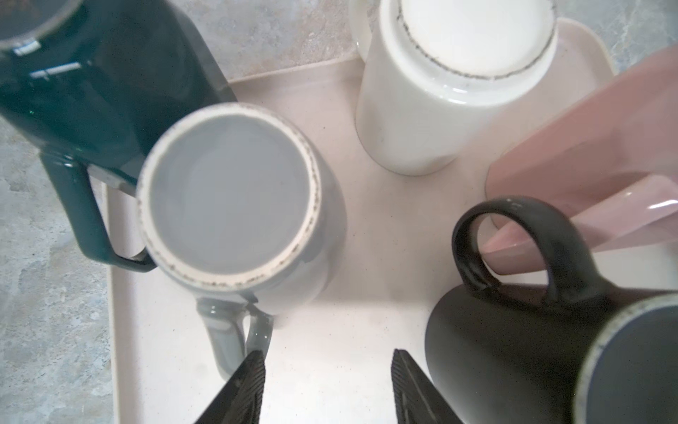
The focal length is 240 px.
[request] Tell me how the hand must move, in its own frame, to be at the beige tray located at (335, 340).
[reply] Right 0.004 metres, down 0.052 metres, forward 0.051 metres
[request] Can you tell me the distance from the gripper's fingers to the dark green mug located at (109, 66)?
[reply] 0.123 metres
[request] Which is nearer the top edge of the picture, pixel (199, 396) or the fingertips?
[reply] The fingertips
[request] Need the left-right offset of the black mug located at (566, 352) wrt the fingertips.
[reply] Right 0.074 metres
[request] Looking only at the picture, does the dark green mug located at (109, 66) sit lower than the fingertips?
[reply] No
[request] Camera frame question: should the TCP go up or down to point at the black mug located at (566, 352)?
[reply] Up
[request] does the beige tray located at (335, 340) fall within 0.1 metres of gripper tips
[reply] Yes
